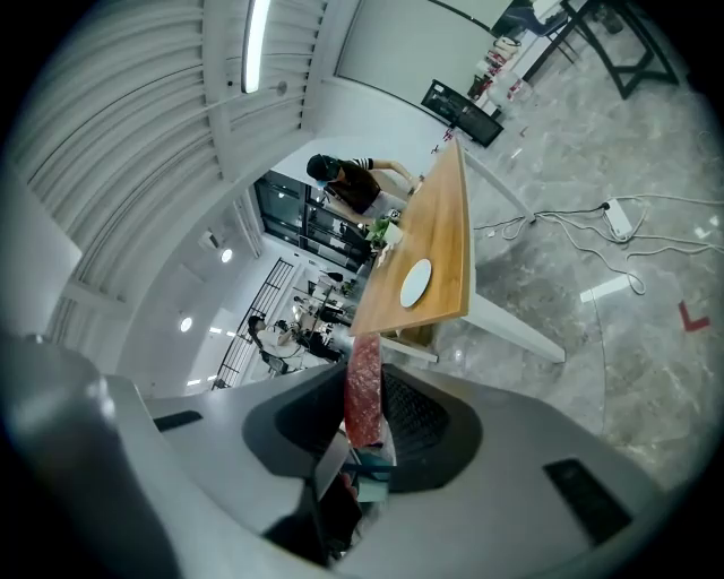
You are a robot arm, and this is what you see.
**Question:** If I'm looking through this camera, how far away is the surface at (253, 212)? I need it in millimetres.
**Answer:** 5595 millimetres

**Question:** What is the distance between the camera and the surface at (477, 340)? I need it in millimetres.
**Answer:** 1022 millimetres

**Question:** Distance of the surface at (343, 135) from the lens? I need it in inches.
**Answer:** 105.9 inches

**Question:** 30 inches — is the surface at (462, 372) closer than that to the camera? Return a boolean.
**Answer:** false

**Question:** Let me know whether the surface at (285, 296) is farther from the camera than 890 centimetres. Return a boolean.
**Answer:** false

